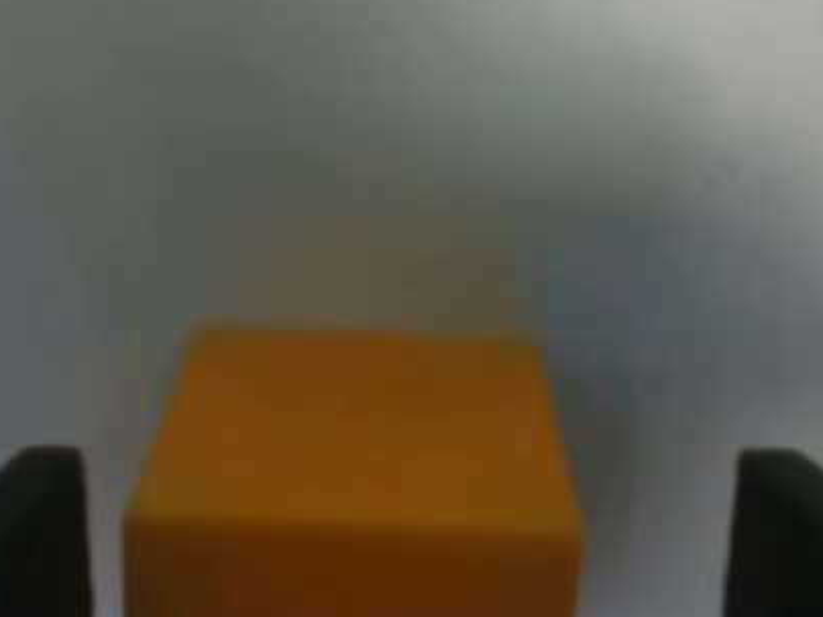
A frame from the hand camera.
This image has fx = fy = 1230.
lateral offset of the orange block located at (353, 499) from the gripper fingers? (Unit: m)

left by 0.006 m

